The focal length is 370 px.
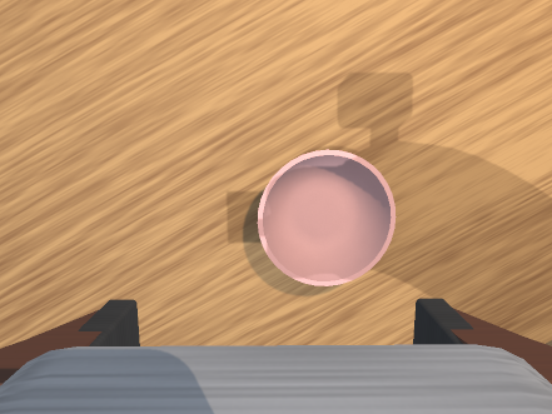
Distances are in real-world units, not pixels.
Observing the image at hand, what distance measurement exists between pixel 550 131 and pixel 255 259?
211 millimetres

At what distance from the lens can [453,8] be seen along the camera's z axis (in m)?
0.222

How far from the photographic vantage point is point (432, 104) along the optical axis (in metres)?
0.232

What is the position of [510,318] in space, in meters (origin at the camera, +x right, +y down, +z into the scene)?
(0.168, 0.080, 0.262)

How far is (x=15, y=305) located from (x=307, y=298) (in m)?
0.191

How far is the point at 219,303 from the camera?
24.9 centimetres

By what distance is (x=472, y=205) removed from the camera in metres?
0.245

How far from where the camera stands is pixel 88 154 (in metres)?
0.227

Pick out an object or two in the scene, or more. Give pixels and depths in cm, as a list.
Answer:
- bowl (327, 218): 23.8 cm

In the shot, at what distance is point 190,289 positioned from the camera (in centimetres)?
24.6

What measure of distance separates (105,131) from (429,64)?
0.671ft

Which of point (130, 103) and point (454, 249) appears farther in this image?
point (454, 249)

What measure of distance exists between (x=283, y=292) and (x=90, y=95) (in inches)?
6.79

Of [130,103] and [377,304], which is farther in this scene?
[377,304]

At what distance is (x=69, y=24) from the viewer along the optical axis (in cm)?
21.3

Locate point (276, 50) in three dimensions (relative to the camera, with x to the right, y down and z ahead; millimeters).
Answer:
(0, -94, 221)

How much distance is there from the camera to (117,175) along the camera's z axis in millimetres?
230
